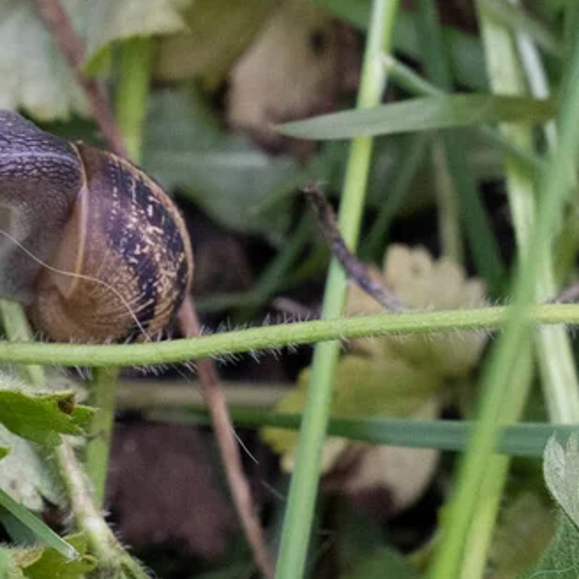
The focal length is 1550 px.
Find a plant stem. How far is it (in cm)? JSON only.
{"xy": [219, 339], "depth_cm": 20.5}
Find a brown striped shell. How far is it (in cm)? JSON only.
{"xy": [115, 258], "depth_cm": 23.3}
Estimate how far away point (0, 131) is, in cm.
23.0
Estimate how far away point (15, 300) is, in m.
0.238
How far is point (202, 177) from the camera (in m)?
0.296
